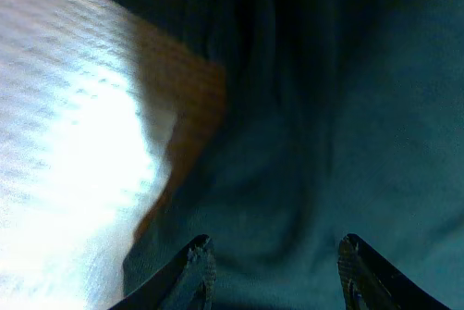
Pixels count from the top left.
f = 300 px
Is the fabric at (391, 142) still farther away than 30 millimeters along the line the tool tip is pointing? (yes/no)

Yes

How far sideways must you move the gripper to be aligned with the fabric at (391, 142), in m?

0.056 meters to the right

